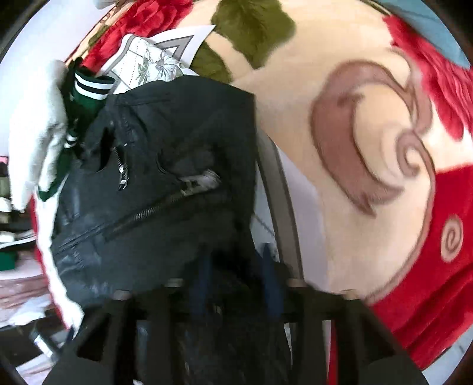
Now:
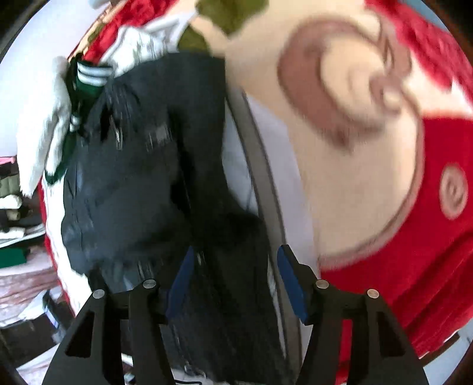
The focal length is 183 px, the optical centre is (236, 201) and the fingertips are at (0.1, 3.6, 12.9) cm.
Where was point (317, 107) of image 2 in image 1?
[347, 169]
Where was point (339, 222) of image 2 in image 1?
[353, 278]
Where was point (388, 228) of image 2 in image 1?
[395, 278]
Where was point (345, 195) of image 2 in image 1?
[361, 254]
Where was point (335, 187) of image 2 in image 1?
[354, 249]
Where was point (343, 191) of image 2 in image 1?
[361, 251]
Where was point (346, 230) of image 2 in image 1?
[359, 284]
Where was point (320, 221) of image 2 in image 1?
[337, 279]
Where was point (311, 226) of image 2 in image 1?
[329, 284]
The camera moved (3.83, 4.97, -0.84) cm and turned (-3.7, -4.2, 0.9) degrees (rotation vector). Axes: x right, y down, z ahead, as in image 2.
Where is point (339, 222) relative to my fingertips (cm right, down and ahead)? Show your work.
In image 1: (353, 278)
Lens distortion: too large to triangulate
Depth by eye: about 15.7 cm
Right of the camera: about 10.0 cm
Down from the camera: about 2.1 cm
Offset = (right, down, depth) - fingertips = (10.0, 2.1, 15.7) - (0.1, 3.6, 12.9) = (9.9, -1.5, 2.8) cm
Would closing now pinch that exact spot? no
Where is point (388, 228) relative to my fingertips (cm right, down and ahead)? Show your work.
In image 1: (395, 278)
Lens distortion: too large to triangulate
Depth by eye: about 13.8 cm
Right of the camera: about 15.7 cm
Down from the camera: about 2.8 cm
Offset = (right, down, depth) - fingertips = (15.7, 2.8, 13.8) - (0.1, 3.6, 12.9) = (15.6, -0.8, 0.9) cm
Would closing now pinch that exact spot? no
